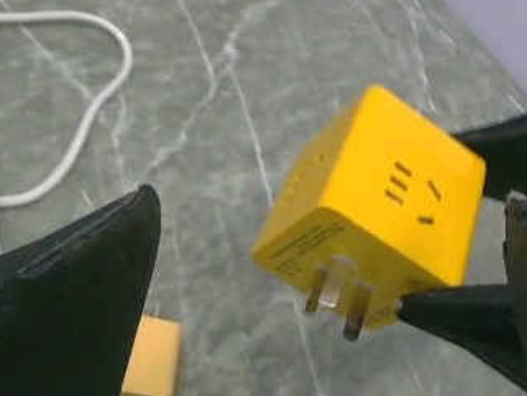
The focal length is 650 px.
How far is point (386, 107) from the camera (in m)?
0.232
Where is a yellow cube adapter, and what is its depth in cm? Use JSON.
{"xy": [375, 214], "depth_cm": 20.5}
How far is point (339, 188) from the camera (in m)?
0.202
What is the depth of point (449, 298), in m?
0.207
